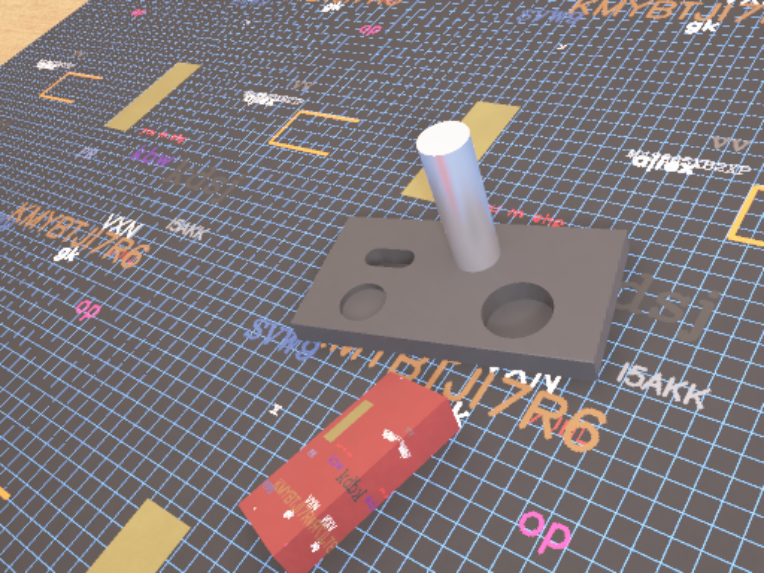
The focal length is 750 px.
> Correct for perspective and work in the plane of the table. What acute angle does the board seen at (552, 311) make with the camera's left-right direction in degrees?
approx. 22°
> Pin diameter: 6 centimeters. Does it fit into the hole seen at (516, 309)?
no
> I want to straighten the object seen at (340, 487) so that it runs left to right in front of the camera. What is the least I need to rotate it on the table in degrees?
approx. 39°
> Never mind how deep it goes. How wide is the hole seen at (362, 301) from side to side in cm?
approx. 2 centimeters
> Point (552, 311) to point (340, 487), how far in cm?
approx. 12 centimeters
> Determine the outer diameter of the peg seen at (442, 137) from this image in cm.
approx. 2 centimeters
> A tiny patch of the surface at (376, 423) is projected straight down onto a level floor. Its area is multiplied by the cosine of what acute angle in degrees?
approx. 26°
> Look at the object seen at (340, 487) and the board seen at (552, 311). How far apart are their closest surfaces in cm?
approx. 1 centimeter
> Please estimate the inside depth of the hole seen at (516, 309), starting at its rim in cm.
approx. 1 centimeter
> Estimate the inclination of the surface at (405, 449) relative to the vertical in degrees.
approx. 1°
